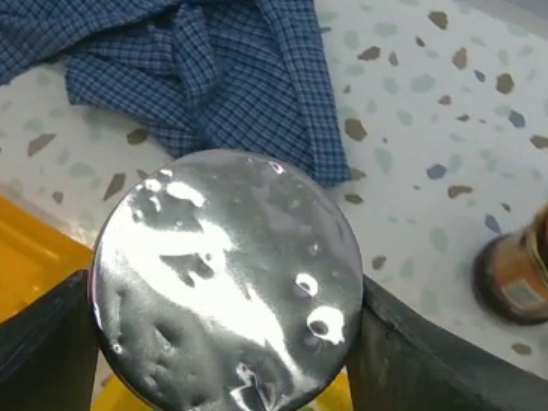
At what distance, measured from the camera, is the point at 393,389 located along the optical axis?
3.99 inches

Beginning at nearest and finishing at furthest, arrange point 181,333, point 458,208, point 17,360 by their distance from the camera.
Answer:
point 17,360
point 181,333
point 458,208

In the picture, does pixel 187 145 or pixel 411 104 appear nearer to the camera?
pixel 187 145

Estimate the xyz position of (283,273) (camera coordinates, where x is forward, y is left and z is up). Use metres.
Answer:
(0.119, -0.002, -0.014)

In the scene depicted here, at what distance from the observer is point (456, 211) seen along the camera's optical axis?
46.1 centimetres

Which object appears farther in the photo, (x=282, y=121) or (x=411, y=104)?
(x=411, y=104)

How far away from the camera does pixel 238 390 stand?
11.3cm

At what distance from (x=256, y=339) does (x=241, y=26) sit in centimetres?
39.5

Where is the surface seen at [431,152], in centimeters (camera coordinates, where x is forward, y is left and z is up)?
(47.6, -12.2, 4.1)

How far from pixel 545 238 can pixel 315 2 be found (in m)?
0.292

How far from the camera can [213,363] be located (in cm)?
11.3

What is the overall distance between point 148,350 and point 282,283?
29mm

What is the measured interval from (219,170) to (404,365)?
53mm

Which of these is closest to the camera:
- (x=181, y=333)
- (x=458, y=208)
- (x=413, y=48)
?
(x=181, y=333)

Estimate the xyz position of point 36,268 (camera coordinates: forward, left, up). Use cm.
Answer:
(43.2, 17.8, -4.8)

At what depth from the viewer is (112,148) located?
46.8 centimetres

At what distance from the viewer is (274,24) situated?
45.0 centimetres

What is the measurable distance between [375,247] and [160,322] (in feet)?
1.147

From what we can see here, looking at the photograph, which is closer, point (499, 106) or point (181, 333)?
point (181, 333)

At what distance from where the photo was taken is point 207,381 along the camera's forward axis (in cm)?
11.3

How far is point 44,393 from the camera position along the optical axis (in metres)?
0.099

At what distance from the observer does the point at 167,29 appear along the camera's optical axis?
1.438 feet

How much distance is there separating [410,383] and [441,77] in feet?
1.447
